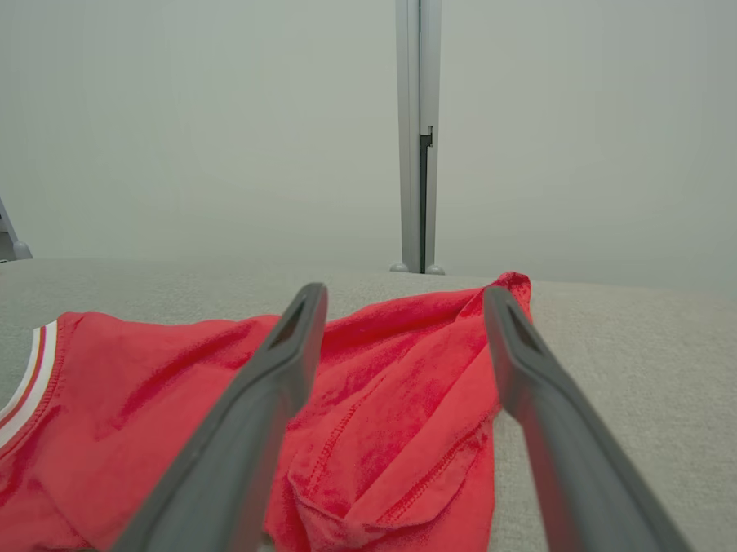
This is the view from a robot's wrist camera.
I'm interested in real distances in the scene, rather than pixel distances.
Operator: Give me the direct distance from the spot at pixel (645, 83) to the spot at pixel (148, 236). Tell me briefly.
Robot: ~0.972 m
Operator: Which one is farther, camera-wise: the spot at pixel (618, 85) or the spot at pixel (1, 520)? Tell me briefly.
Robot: Probably the spot at pixel (618, 85).
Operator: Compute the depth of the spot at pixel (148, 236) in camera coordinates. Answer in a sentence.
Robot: The camera is 0.910 m from the spot at pixel (148, 236).
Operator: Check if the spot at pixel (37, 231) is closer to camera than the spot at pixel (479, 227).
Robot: No
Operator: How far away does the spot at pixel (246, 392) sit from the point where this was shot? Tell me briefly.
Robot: Maybe 0.076 m.
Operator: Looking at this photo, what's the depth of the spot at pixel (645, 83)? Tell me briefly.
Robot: Looks like 0.531 m.
